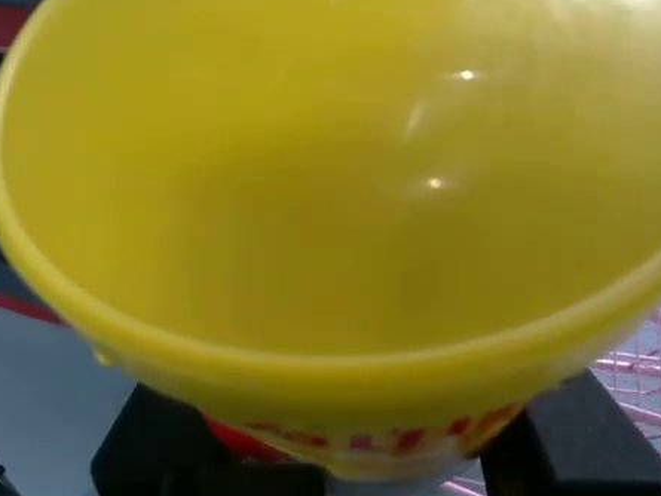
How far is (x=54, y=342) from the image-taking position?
1254 millimetres

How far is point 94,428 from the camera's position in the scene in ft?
3.709

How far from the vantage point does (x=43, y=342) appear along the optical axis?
4.124 feet

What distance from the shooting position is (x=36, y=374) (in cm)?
121.6

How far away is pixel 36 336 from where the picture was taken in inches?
49.92

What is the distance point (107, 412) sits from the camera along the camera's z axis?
3.765 feet

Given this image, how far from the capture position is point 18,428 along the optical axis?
1.154 m

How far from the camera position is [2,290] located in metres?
1.260

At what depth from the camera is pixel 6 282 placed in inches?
49.68
